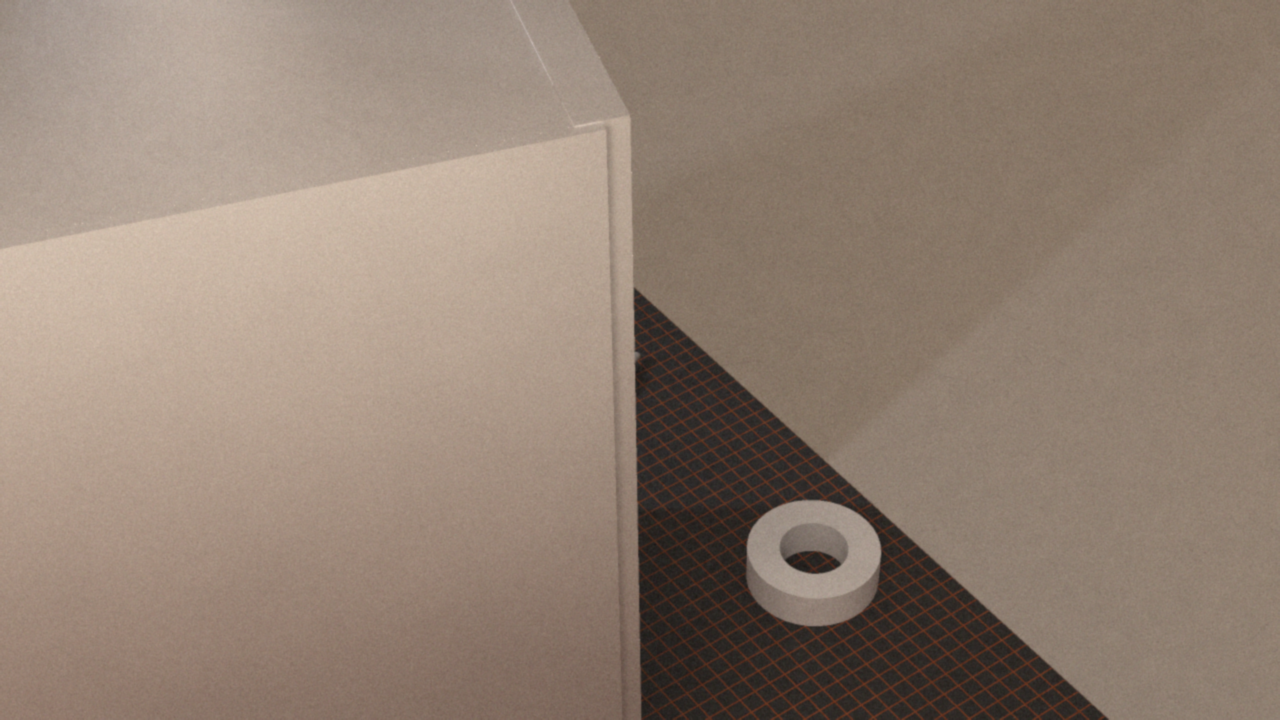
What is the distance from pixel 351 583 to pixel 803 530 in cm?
39.3

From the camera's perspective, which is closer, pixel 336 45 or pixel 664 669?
pixel 336 45

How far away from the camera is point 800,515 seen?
3.347 feet

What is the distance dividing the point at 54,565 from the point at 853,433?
187.0 cm

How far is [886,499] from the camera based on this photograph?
2.368 m

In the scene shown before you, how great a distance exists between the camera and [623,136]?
1.926 ft

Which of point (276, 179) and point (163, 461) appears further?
point (163, 461)

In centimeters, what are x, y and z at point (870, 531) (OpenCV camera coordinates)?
(10.7, 8.0, 101.2)

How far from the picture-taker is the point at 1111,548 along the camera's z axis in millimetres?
2310

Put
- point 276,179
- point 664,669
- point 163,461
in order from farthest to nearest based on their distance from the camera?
1. point 664,669
2. point 163,461
3. point 276,179

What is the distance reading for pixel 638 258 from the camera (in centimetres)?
267.9

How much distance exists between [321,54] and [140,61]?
1.98 inches

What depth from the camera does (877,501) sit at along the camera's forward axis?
236.6cm

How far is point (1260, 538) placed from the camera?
7.606 feet

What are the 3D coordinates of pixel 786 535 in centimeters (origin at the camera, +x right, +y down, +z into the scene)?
(6.8, 8.2, 101.4)

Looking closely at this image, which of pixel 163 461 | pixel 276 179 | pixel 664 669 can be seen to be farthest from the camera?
pixel 664 669

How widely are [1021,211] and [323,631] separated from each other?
2164 mm

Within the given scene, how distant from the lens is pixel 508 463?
649mm

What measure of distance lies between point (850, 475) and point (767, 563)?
1.409 meters

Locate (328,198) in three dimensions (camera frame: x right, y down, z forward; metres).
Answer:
(-0.081, -0.042, 0.566)

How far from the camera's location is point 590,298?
0.617 meters

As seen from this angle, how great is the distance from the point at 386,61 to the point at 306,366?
0.288 feet
